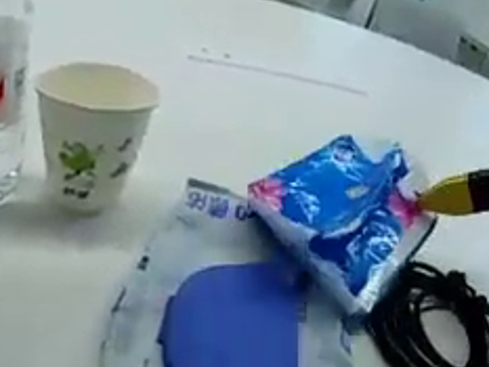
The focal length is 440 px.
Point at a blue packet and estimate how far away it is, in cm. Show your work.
Location: (338, 204)
Edges: (307, 158), (404, 263)
Span in pixels = √((404 − 307)² + (263 − 158)²) = 143 px
Real span ≈ 9.7 cm
Distance from the camera = focal length × real span / span in pixels = 440 × 9.7 / 143 = 29.8 cm
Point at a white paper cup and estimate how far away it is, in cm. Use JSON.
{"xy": [93, 160], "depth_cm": 24.4}
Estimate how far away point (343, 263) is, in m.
0.259
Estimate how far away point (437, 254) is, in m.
0.352
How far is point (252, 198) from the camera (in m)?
0.281
